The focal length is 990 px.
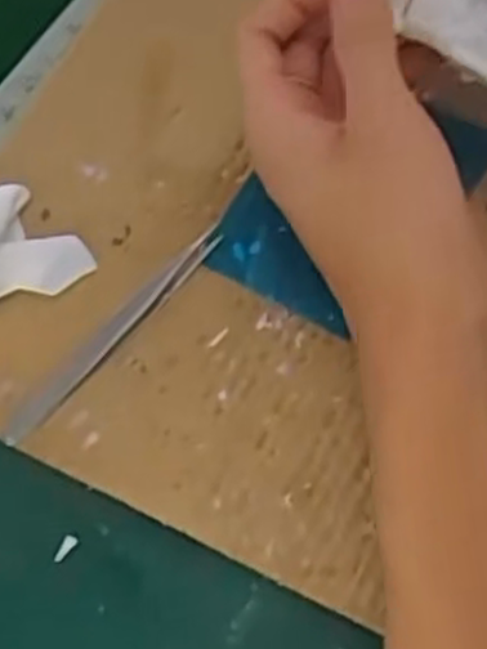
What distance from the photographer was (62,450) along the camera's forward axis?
0.364 meters

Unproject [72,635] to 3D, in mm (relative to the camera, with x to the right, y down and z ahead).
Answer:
(-58, 107, 352)

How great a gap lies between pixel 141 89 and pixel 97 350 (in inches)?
4.39

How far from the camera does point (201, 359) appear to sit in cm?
36.9

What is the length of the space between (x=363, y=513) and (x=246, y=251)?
108 millimetres

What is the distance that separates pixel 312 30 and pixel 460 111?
78mm

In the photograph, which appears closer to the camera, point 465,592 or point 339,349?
point 465,592

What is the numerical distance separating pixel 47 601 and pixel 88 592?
0.048ft

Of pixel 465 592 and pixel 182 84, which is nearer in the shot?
pixel 465 592

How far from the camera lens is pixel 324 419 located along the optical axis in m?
0.356

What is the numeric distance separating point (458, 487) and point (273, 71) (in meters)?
0.145

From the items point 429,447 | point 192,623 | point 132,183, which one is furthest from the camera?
point 132,183

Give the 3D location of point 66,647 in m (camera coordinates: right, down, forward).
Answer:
(-0.060, 0.111, 0.351)

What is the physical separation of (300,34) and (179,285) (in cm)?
10.2

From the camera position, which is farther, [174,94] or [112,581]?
[174,94]

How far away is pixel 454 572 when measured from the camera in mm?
289

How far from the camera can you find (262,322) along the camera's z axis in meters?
0.370

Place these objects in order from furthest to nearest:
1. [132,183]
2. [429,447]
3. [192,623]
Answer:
[132,183] → [192,623] → [429,447]

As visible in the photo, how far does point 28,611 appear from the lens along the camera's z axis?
1.174 ft

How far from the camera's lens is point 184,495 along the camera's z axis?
0.354m

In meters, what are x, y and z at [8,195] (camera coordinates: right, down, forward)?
(-0.089, -0.049, 0.387)

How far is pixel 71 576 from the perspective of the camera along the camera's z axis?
0.360 meters

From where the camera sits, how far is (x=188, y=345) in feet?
1.214
